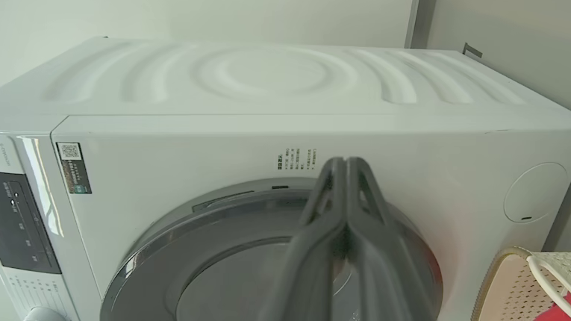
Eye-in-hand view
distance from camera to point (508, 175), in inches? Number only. 16.8
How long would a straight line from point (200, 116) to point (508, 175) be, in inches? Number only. 14.9
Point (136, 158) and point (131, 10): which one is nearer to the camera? point (136, 158)
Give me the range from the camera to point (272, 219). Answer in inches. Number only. 16.2
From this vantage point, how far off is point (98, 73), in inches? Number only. 21.3
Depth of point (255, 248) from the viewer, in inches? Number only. 17.7
